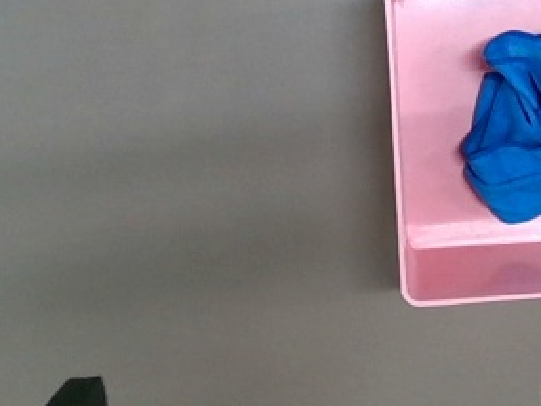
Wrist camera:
Q1. Do you think the spot at (33, 286) or the wad near (530, 136) is closer to the camera?
A1. The wad near (530, 136) is in front.

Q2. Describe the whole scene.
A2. A pink plastic tray sits on a plain grey surface at the right side of the view, with a crumpled blue cloth inside it. A small dark piece, likely part of the gripper, shows at the bottom left. The rest of the surface is empty.

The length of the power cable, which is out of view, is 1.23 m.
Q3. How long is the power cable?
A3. 1.23 m

Q4. What's the camera's distance to the spot at (143, 124), in inches?
A4. The camera is 25 inches from the spot at (143, 124).

Q5. how far away is the spot at (347, 220) from the camera in this shot
[inches]
A5. I'd say 25 inches.

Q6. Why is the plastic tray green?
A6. The plastic tray isn't green; it is pink.

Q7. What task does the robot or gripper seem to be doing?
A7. It seems to be picking up or placing a cloth in a tray.

